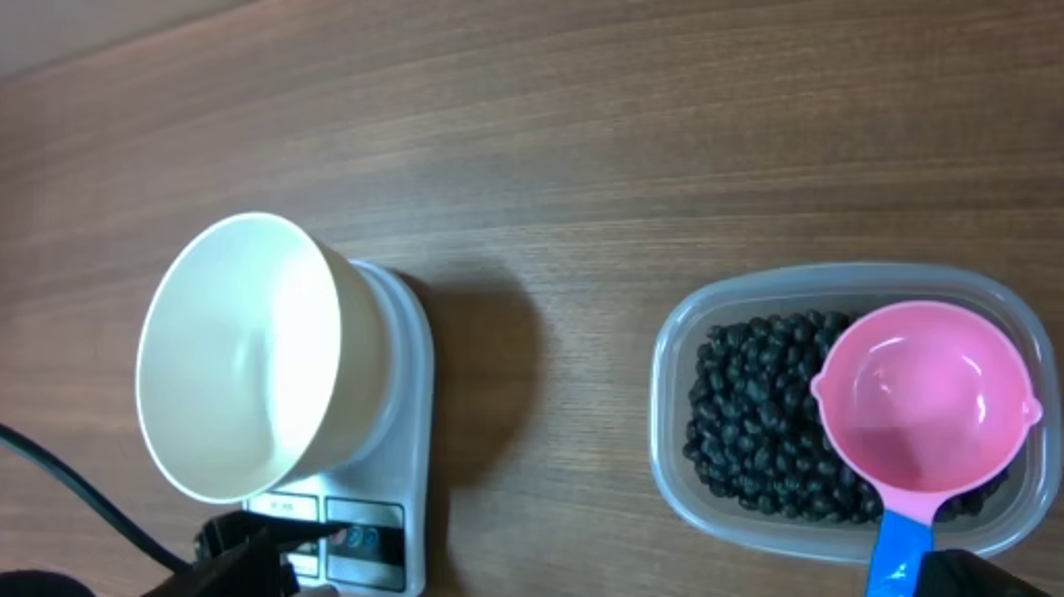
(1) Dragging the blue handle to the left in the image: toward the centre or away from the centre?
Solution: toward the centre
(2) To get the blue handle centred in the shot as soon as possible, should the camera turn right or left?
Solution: right
